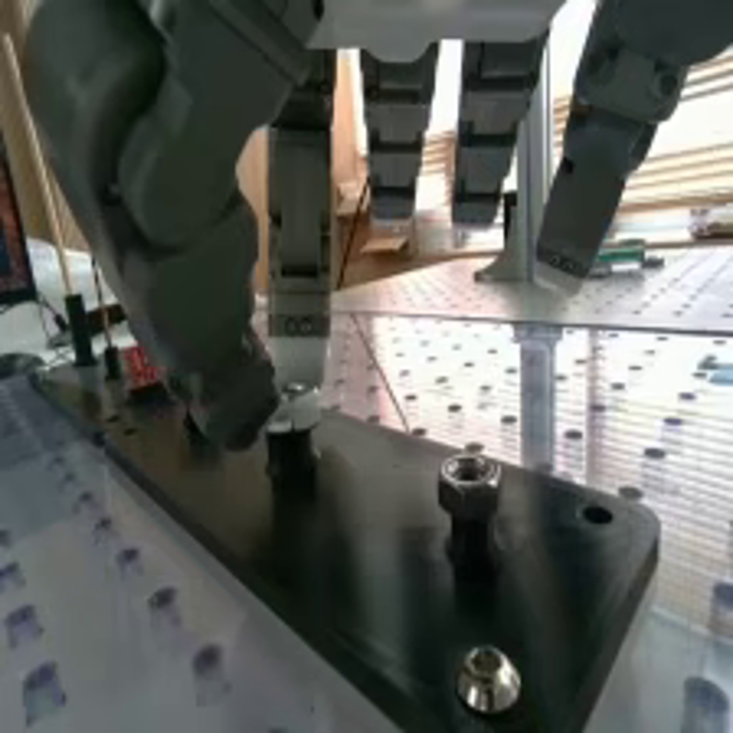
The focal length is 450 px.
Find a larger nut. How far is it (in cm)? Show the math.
Pixel: (469, 485)
Edge pixels: (440, 487), (499, 487)
Span in the image = 499 - 440 = 59 px
Real span: about 1.2 cm
Distance = focal length * real span / span in the image = 450 * 1.2 / 59 = 9.2 cm
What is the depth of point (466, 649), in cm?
7.8
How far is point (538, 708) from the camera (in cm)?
6.7
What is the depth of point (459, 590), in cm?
9.0
